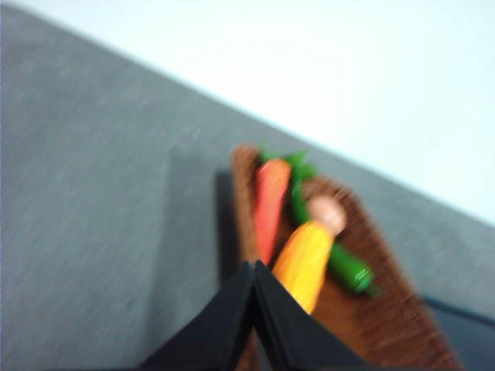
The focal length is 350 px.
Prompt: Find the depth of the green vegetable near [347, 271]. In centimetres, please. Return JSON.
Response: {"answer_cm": 38.2}

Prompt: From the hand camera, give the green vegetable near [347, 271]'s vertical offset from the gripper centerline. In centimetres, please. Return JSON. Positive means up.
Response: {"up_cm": -15.0}

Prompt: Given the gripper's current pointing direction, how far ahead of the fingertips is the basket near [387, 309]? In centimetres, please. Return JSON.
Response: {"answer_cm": 18.8}

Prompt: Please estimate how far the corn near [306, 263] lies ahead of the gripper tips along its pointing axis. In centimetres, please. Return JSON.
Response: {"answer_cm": 17.6}

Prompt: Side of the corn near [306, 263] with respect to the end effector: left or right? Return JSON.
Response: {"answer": "right"}

